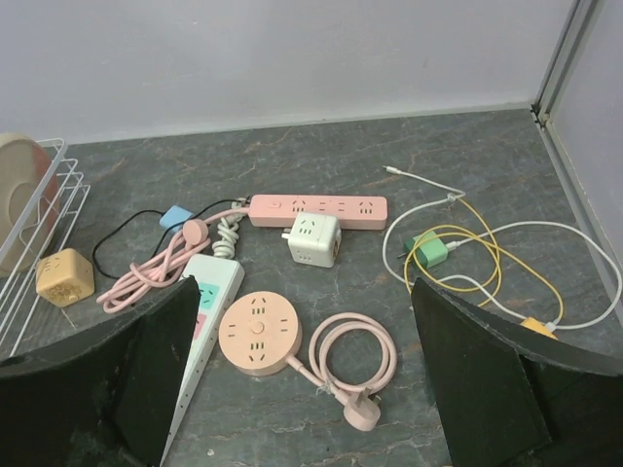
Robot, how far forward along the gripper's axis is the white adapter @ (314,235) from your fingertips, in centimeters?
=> 24.2 cm
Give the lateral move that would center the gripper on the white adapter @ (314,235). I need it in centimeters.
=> Right 1.0 cm
